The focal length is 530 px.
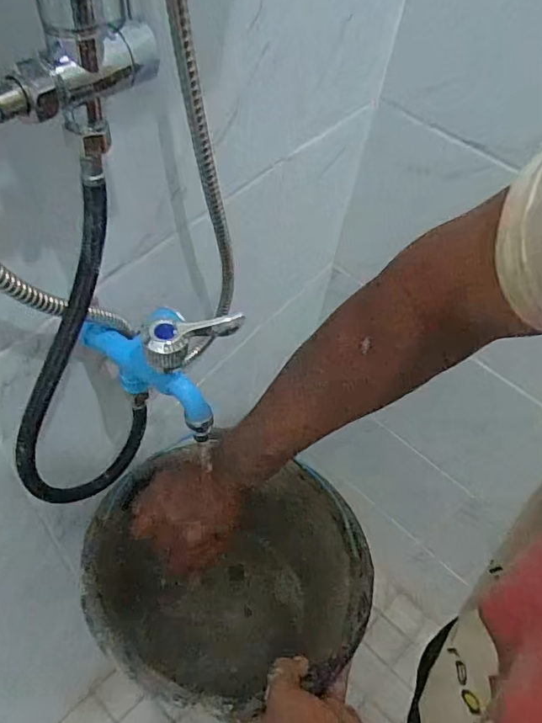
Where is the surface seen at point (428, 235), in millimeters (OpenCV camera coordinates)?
(103, -82, 368)

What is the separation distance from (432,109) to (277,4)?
212 millimetres

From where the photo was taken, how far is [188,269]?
0.471m

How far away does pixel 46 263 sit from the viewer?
0.353m

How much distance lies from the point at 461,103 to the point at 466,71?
2.8cm

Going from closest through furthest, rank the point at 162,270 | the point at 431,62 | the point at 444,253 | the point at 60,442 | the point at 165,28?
the point at 165,28 → the point at 444,253 → the point at 162,270 → the point at 60,442 → the point at 431,62

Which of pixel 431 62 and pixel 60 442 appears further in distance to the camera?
pixel 431 62

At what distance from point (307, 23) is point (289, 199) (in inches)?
7.59

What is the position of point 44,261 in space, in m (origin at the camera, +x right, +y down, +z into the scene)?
(-0.152, -0.066, 0.351)

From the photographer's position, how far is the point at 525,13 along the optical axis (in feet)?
1.688

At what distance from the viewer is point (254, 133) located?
1.857 ft

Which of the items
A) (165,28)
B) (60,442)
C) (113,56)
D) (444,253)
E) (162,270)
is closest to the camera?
(113,56)

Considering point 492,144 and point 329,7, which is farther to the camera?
point 492,144

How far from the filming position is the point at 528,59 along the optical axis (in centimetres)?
53.8

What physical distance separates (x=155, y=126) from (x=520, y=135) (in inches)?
15.29

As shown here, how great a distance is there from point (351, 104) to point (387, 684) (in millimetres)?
996

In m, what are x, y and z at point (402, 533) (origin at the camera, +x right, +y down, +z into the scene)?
(0.257, 0.340, 1.020)

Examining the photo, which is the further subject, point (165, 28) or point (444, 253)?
point (444, 253)

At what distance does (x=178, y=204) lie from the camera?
0.430 m

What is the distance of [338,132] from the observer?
0.613m

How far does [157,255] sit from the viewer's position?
1.451 ft

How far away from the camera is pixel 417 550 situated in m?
1.025

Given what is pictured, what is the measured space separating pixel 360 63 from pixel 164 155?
0.281 metres
